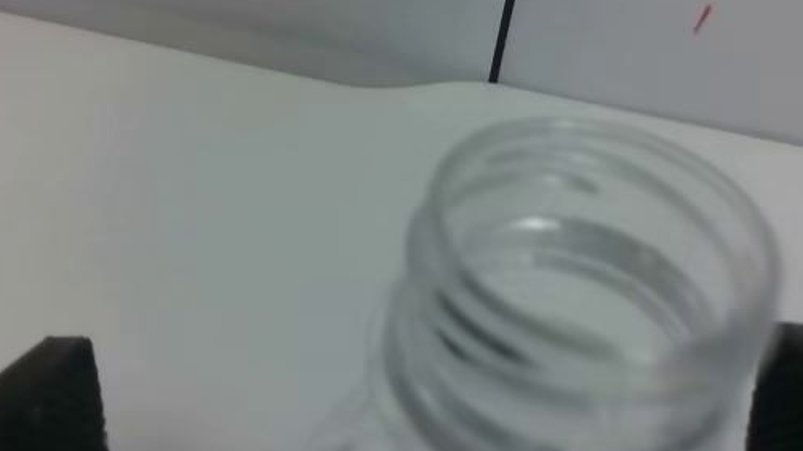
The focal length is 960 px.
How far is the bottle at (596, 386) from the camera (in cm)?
28.4
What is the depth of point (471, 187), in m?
0.364
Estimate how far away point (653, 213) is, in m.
0.363
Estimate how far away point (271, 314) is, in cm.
29.9
